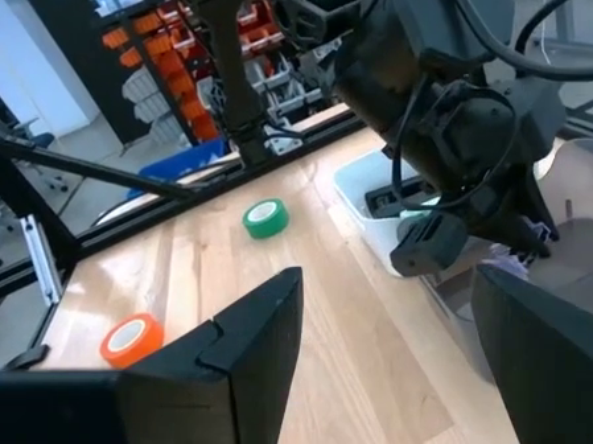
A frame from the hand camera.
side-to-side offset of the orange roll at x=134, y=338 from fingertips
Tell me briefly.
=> Roughly 0.240 metres to the left for the orange roll at x=134, y=338.
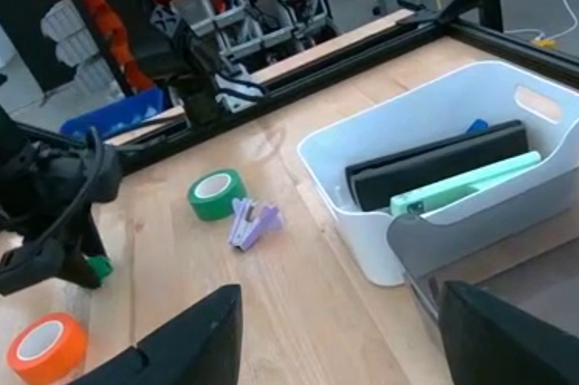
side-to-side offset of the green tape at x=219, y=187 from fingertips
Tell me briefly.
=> Roughly 0.089 metres to the left for the green tape at x=219, y=187.
